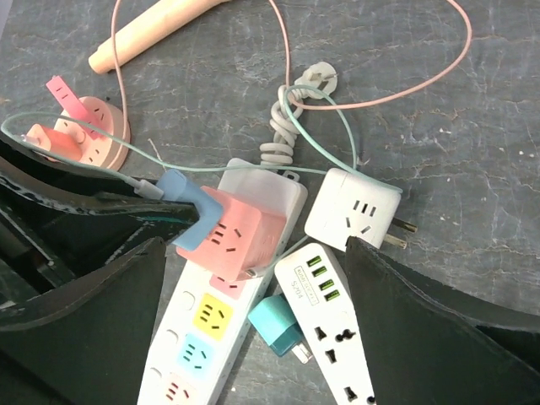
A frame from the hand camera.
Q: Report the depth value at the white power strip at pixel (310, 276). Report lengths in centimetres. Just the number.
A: 30.7
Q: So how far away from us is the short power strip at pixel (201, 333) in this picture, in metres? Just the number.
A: 0.341
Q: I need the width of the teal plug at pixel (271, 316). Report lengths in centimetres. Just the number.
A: 3.1
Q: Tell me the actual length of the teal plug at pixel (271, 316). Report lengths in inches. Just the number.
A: 2.5
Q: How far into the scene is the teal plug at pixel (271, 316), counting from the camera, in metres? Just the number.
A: 0.306
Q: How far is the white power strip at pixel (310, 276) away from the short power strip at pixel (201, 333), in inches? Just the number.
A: 4.7
